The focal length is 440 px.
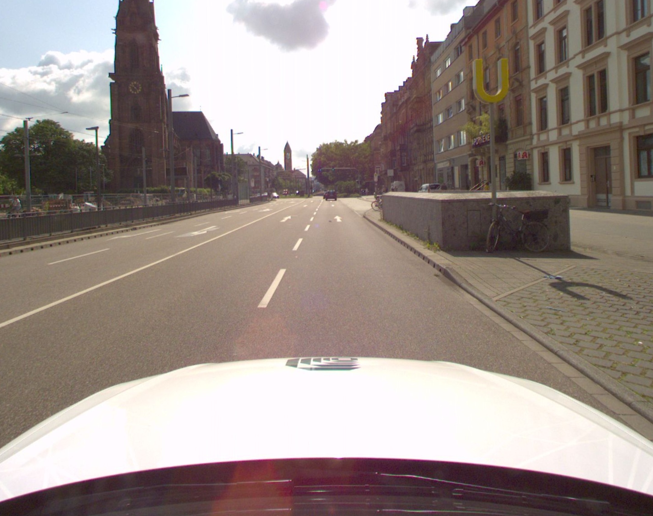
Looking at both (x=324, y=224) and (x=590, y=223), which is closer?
(x=590, y=223)

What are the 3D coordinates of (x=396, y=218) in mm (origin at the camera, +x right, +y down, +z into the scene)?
(2794, -1595, 17652)

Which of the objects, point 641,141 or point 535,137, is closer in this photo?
point 641,141

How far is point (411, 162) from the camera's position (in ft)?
231

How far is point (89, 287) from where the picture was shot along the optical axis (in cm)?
744

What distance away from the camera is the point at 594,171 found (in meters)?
22.9

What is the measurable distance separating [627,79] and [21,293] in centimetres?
2404

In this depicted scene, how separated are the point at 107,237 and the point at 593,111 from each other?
79.8 feet

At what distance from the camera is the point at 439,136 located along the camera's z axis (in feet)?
172

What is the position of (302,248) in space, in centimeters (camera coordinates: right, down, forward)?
(-65, -30, 1228)

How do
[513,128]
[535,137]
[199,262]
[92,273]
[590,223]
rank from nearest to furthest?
[92,273]
[199,262]
[590,223]
[535,137]
[513,128]

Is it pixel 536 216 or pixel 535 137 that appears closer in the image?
pixel 536 216

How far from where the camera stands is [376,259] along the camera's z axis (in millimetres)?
10182

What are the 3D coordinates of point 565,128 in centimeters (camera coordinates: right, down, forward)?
(1396, -749, 2525)

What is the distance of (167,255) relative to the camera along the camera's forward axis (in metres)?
11.2

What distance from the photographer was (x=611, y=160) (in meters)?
21.7

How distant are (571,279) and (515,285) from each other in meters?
1.14

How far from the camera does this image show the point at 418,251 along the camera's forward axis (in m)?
10.7

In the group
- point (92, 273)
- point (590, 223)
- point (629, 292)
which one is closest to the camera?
point (629, 292)

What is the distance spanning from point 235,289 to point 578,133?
75.3 ft

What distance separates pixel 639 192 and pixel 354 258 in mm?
16545

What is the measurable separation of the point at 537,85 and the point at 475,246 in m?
22.8

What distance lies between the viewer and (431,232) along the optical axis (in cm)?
1175
